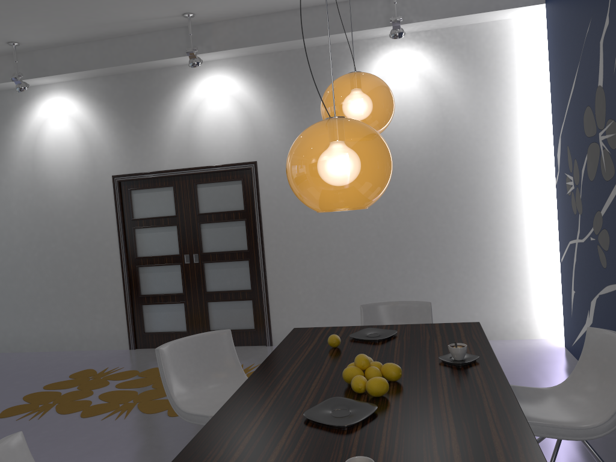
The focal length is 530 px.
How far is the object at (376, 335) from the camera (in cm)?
300.4
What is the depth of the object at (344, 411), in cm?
194.5
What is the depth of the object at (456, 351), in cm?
245.5
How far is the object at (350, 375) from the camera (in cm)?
224.2
